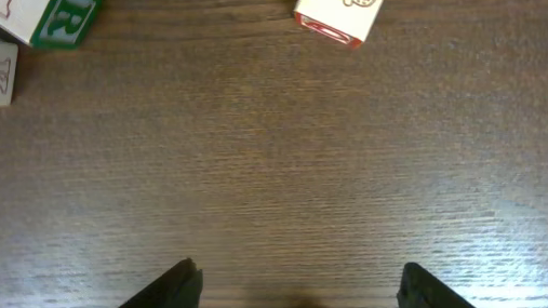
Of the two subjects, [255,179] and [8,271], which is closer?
[255,179]

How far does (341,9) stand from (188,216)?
12.8 cm

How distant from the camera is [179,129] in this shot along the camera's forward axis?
0.596 ft

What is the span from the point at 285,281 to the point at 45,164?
14.2cm

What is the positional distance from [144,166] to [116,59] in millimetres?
55

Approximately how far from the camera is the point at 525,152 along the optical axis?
0.555 feet

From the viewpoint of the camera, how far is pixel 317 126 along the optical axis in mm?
176

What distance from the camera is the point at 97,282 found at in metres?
0.20

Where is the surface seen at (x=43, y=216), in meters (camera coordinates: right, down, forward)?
(-0.124, 0.034, 0.198)

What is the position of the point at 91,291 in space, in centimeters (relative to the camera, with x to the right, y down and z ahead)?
(-10.3, 7.8, 20.4)

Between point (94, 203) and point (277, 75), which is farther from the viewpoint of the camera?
point (94, 203)

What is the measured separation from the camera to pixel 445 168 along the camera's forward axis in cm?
17.4

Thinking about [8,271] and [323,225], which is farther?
[8,271]

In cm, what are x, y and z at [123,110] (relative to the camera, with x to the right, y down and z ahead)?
(-7.6, -2.2, 18.2)

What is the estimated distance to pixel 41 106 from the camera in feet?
0.61

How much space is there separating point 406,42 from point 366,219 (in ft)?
0.30

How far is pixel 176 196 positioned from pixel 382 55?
0.13m

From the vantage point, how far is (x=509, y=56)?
0.16 m

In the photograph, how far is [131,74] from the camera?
17.8 cm

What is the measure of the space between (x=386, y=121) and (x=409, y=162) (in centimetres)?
2.4

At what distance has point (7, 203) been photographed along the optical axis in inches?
7.79
